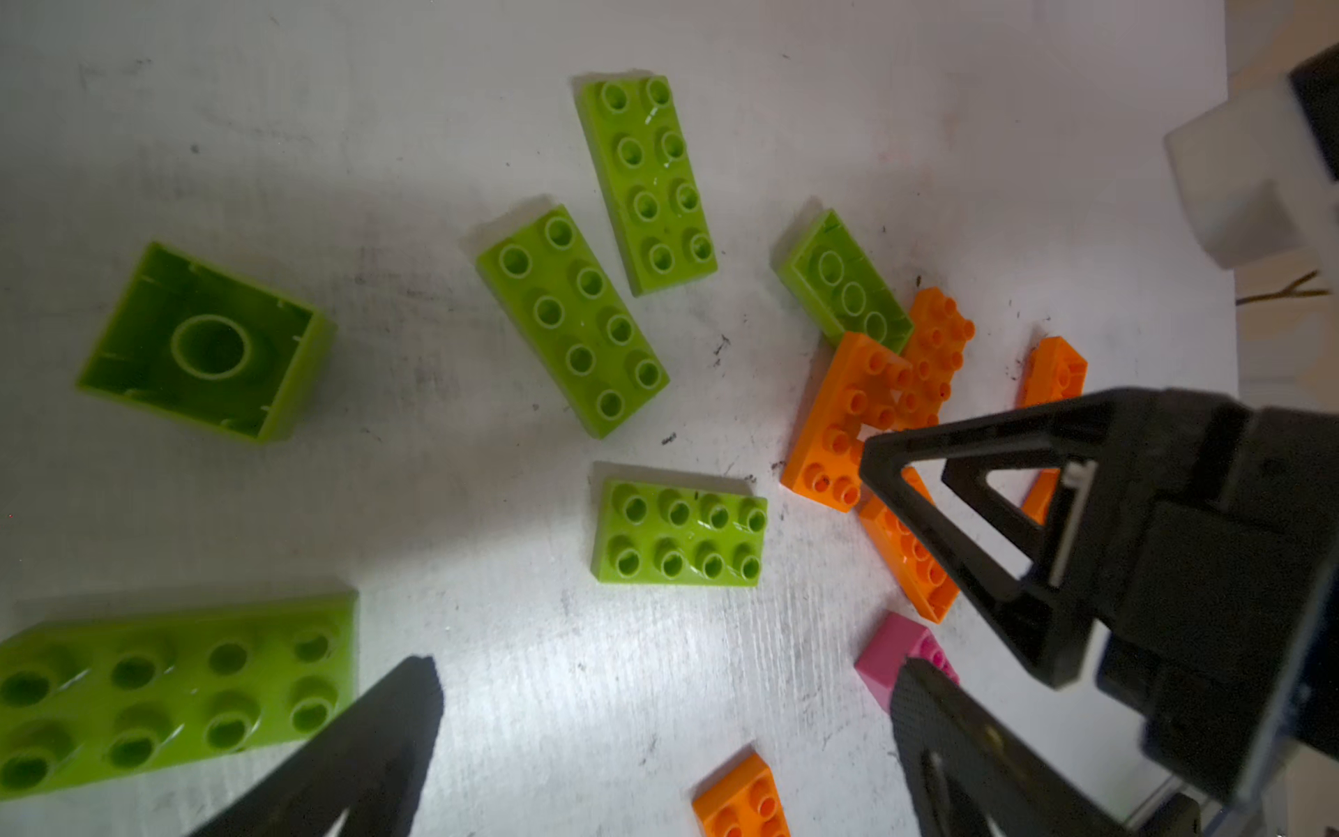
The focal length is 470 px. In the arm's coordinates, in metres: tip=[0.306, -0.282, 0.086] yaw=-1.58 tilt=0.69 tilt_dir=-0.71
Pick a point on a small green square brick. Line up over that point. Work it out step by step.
Small green square brick: at (206, 344)
Spot straight below the gripper: (571, 587)
Offset right in the picture ≈ -0.087 m
Offset up in the picture ≈ 0.066 m
Picture right, in the arm's axes = (cos(yaw), sin(yaw)) = (cos(-1.58), sin(-1.58)) = (-0.009, -1.000)
Picture up, in the arm's axes = (-sin(yaw), cos(yaw)) = (1.000, -0.009)
Move = offset right * picture right + offset up * picture up = -0.087 * (-0.009, -1.000) + 0.066 * (1.000, -0.009) = (0.067, 0.086) m
Target = tip + move = (0.306, -0.282) + (0.067, 0.086) = (0.373, -0.196) m
Distance to move = sqrt(0.067^2 + 0.086^2) = 0.109 m
Lined up before moving (within 0.02 m)? 0.109 >= 0.02, so no
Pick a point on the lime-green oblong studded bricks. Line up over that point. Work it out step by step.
Lime-green oblong studded bricks: at (573, 319)
Spot straight below the gripper: (571, 587)
Offset right in the picture ≈ -0.003 m
Offset up in the picture ≈ 0.080 m
Picture right, in the arm's axes = (cos(yaw), sin(yaw)) = (cos(-1.58), sin(-1.58)) = (-0.009, -1.000)
Picture up, in the arm's axes = (-sin(yaw), cos(yaw)) = (1.000, -0.009)
Move = offset right * picture right + offset up * picture up = -0.003 * (-0.009, -1.000) + 0.080 * (1.000, -0.009) = (0.080, 0.002) m
Target = tip + move = (0.306, -0.282) + (0.080, 0.002) = (0.386, -0.280) m
Distance to move = sqrt(0.080^2 + 0.002^2) = 0.080 m
Lined up before moving (within 0.02 m)? 0.080 >= 0.02, so no
